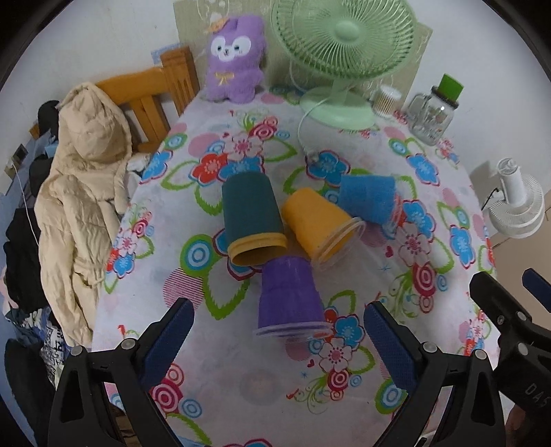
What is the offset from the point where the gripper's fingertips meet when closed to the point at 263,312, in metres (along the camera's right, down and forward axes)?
(-0.013, 0.034, 0.059)

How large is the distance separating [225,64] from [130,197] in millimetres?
415

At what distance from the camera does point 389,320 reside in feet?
0.285

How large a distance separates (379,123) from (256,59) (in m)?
0.310

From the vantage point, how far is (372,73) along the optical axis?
0.232 meters

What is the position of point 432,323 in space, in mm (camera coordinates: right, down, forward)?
(223, 120, 226)

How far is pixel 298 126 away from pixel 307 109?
0.060 meters

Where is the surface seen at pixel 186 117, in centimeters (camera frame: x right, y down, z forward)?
(-20.4, -27.4, 38.7)

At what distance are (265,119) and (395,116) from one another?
1.133 feet

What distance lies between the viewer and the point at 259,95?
424 mm

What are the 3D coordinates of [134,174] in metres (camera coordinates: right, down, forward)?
(-0.436, -0.199, 0.520)

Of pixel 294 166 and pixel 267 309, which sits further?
pixel 294 166

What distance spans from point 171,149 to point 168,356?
15.06 inches

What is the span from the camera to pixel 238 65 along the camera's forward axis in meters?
0.322

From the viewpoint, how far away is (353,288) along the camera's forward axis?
249 millimetres

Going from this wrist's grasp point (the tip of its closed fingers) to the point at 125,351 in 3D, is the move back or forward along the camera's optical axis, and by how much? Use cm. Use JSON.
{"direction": "back", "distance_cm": 7.2}

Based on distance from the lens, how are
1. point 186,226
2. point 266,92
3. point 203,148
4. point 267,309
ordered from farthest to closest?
point 266,92 → point 203,148 → point 186,226 → point 267,309

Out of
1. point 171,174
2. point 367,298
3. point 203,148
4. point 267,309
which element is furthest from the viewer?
point 203,148

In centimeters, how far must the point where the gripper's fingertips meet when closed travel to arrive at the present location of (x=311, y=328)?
5.8

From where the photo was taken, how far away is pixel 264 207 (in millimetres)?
231

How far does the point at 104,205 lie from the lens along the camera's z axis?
38.6cm

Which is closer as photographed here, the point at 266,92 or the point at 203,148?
the point at 203,148

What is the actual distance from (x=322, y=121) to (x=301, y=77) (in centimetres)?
18.2

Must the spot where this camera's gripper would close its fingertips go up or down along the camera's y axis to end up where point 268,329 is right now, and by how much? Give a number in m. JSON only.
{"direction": "down", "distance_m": 0.042}

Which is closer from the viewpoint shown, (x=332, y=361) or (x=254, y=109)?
(x=332, y=361)

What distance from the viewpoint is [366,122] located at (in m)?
0.377

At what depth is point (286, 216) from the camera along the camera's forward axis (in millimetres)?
246
